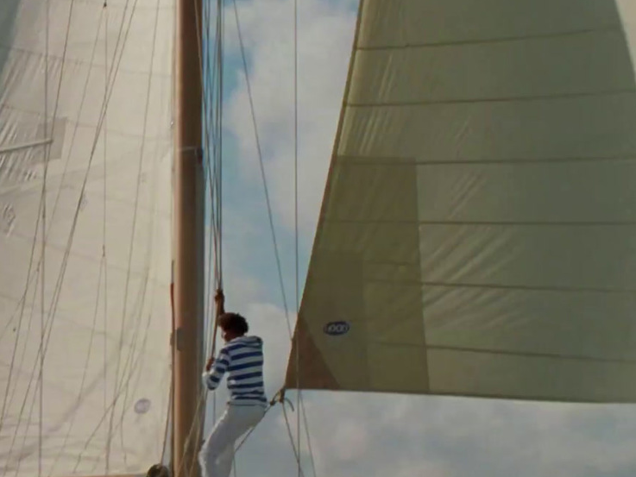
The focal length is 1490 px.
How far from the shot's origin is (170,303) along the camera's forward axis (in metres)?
10.9

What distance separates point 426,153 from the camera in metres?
10.5

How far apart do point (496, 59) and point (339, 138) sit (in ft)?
4.02

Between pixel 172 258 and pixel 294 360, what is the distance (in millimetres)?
1334

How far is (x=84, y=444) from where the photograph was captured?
10793 millimetres

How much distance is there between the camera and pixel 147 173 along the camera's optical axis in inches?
450

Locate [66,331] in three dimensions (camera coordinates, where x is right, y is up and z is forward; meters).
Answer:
(-1.91, -0.71, 11.23)

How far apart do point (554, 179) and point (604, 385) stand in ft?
4.65

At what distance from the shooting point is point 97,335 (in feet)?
36.5

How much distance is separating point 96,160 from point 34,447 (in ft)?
7.58

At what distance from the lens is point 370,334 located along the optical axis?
10331 mm

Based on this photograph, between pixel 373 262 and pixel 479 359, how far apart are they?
98 centimetres

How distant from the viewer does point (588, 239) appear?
33.1ft

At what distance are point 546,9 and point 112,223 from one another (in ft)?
11.8

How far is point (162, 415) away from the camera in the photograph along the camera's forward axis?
10.6 meters

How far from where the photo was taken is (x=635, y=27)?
10.4 metres

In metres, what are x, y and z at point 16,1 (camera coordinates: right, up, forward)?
(-2.55, 2.01, 12.47)

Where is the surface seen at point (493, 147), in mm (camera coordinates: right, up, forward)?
(1195, 627, 10388)
